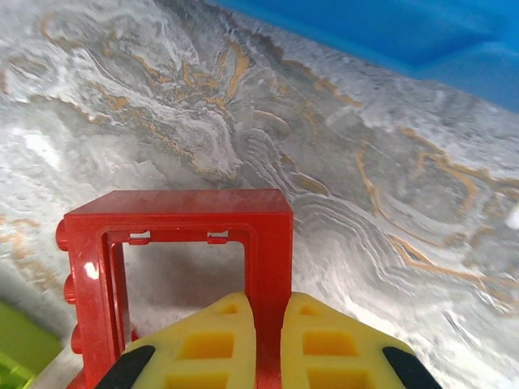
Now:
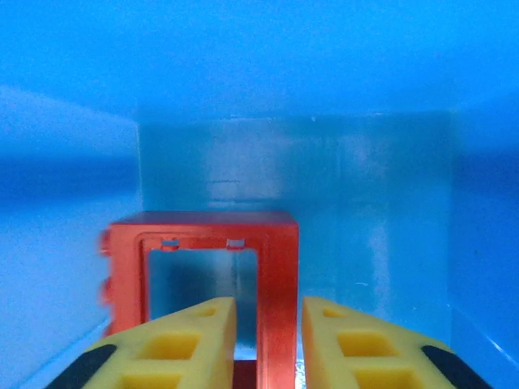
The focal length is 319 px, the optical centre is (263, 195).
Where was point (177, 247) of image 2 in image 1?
moved
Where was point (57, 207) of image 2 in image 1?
out of view
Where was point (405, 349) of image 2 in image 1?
on the gripper
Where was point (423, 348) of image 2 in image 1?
on the gripper
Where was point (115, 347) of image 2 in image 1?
on the gripper
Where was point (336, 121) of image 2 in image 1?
out of view
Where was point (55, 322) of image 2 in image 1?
out of view
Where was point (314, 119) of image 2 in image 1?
out of view
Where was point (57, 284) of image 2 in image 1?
out of view
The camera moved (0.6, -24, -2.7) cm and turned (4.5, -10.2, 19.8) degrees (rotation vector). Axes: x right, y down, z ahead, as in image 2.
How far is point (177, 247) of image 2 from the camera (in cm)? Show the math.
Same point in image 1: it moved, so can't triangulate
Depth by eye: about 10.4 cm
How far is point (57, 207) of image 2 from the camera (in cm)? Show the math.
Same point in image 1: out of view, so can't triangulate
Depth by eye: about 8.9 cm
